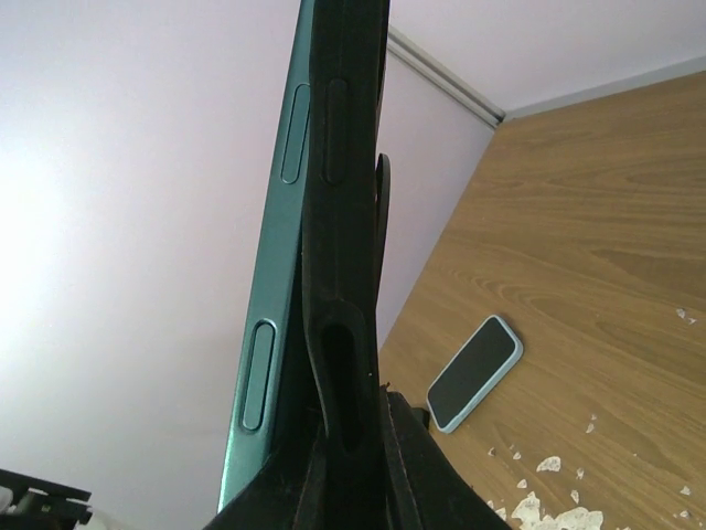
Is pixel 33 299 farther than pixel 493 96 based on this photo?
No

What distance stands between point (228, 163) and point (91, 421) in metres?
0.50

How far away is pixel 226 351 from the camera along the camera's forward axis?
2.548 feet

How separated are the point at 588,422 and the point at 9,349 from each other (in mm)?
810

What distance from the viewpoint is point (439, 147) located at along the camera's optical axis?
2.702 feet

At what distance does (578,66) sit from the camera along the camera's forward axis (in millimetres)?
589

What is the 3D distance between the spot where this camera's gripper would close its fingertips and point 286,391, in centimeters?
2.4

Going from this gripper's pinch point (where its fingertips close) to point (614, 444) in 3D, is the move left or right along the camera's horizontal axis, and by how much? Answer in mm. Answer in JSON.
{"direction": "right", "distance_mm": 216}

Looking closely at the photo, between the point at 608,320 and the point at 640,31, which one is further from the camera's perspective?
the point at 640,31

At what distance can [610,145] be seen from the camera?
20.38 inches

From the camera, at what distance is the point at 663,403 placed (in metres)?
0.34

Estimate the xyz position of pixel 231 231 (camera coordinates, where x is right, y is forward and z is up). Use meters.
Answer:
(-0.212, 0.741, 0.061)

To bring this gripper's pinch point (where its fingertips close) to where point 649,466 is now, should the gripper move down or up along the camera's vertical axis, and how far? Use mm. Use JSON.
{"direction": "down", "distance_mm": 120}

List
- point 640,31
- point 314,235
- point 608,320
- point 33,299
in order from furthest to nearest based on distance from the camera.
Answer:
point 33,299 → point 640,31 → point 608,320 → point 314,235

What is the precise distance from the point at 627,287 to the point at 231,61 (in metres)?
0.65

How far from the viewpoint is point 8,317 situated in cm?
66.7

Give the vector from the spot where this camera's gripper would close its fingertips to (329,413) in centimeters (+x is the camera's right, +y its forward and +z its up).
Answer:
(-0.5, -2.7, 0.9)

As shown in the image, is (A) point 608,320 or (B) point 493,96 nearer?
(A) point 608,320

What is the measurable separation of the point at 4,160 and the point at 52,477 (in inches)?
20.71

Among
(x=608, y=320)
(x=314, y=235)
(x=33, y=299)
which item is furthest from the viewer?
(x=33, y=299)

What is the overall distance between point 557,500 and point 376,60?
1.392 ft

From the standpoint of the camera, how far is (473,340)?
55.4cm

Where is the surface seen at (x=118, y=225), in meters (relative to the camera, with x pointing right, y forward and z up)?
(-0.380, 0.689, 0.066)

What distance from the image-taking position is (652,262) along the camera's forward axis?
0.40m

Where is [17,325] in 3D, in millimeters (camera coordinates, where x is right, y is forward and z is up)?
(-532, 672, -92)

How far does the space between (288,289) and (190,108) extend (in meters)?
0.71

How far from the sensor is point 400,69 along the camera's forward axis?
77.8 centimetres
